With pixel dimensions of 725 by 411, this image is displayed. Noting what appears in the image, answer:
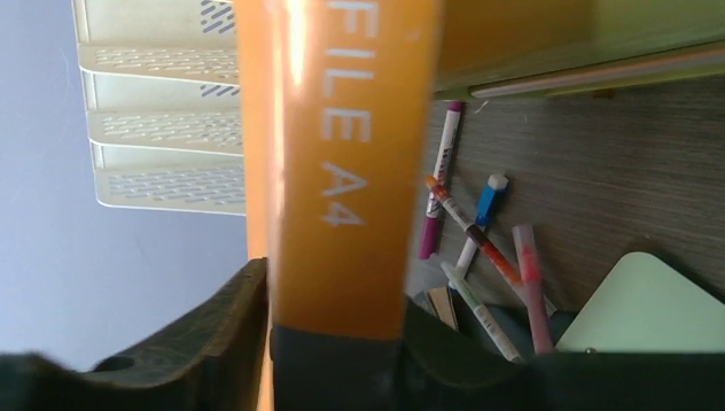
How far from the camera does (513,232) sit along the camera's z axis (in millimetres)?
365

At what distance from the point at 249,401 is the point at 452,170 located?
0.331 metres

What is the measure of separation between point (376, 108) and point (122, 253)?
2.555 feet

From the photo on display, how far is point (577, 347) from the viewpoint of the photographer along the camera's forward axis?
30.9 centimetres

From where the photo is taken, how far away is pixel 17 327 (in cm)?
69.9

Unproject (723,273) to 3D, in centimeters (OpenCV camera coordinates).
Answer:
(17.2, 3.3, 24.9)

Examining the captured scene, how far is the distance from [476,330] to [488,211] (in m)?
0.100

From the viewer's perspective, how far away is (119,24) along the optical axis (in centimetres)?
52.3

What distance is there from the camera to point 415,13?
0.073 metres

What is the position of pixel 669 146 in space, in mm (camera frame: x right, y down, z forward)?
(156, -30, 265)

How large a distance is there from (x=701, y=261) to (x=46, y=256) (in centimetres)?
77.7

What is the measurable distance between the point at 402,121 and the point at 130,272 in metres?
0.793

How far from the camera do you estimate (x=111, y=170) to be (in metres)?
0.595

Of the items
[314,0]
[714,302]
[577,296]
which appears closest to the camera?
[314,0]

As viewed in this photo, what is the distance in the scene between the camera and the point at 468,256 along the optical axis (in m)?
0.401

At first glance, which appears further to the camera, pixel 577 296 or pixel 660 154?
pixel 577 296

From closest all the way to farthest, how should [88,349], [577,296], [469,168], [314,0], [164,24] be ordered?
1. [314,0]
2. [577,296]
3. [469,168]
4. [164,24]
5. [88,349]

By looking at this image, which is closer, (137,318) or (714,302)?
(714,302)

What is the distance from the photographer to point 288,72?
0.250ft

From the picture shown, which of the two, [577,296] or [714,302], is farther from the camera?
[577,296]

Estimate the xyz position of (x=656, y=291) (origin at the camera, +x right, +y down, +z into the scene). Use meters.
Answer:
(0.152, 0.045, 0.267)

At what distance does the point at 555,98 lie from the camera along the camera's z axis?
0.322 metres
